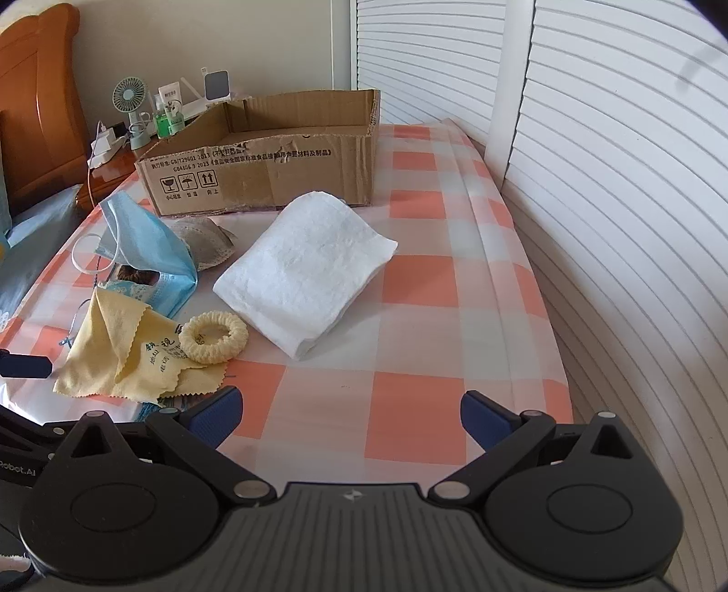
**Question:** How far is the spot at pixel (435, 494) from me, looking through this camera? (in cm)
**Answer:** About 5 cm from the camera.

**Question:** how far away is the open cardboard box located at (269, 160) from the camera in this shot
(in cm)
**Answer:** 29 cm from the camera.

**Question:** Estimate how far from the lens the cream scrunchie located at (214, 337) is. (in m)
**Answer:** Somewhere near 0.22 m.

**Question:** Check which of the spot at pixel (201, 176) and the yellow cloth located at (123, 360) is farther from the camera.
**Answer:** The spot at pixel (201, 176) is more distant.

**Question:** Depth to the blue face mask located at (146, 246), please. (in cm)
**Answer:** 21 cm from the camera.

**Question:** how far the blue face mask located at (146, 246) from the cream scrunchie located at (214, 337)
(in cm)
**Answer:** They're about 9 cm apart.

